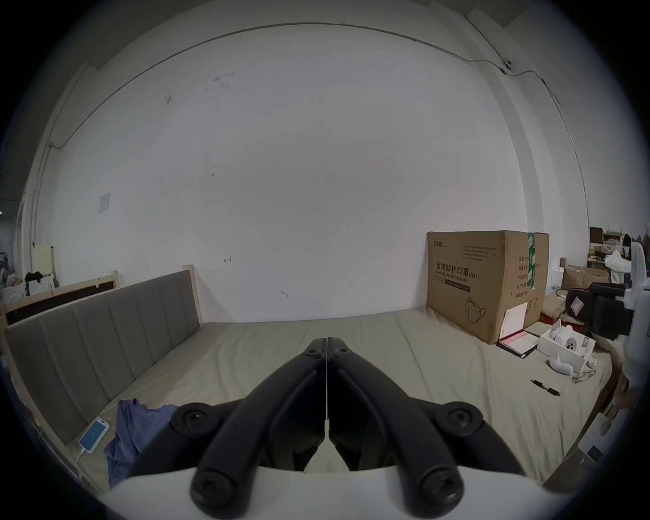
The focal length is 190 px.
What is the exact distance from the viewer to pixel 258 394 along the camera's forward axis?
0.059 meters

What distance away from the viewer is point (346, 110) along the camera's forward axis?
3.335 ft

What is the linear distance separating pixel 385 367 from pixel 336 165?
1062 mm

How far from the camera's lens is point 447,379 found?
470mm

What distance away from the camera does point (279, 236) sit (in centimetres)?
106.8

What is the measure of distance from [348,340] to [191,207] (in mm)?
1201

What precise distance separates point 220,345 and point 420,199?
1.424m

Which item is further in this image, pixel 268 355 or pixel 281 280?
pixel 281 280

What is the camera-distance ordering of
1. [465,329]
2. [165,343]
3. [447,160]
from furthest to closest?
1. [447,160]
2. [465,329]
3. [165,343]

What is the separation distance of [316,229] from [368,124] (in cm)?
79.2

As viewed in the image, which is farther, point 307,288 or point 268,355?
point 307,288

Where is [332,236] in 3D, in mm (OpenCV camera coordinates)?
(44, -142, 1092)

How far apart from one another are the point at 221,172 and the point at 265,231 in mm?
483

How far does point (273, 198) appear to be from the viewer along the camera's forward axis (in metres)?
1.043

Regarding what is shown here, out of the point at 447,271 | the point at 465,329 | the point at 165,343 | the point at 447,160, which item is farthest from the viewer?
the point at 447,160

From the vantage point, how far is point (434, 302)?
108.9 centimetres

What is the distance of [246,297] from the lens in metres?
1.085

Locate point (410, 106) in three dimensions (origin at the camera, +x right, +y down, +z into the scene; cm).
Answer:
(63.0, -114.2, 103.4)

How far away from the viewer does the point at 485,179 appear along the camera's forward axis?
1131mm

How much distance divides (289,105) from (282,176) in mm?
531

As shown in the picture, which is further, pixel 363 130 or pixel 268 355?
pixel 363 130

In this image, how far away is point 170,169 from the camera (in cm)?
95.2

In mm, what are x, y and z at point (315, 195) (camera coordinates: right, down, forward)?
(-55, -374, 1061)
